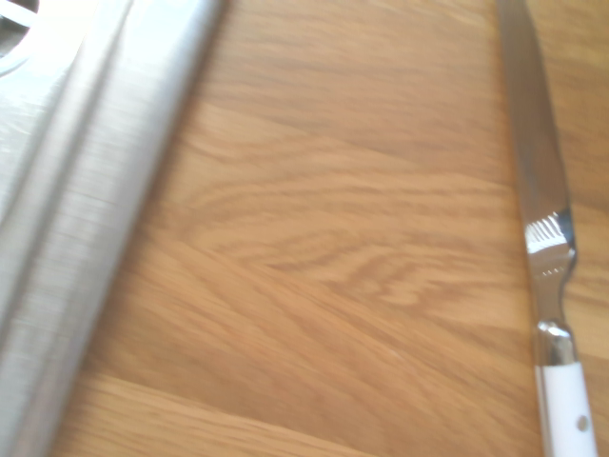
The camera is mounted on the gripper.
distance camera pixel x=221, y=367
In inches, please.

~8.2in

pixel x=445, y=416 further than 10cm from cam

Yes

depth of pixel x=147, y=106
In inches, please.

~8.1in

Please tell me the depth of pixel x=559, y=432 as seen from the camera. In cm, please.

~19.3cm

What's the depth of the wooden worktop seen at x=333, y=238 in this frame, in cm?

~21.0cm

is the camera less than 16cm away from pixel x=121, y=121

No

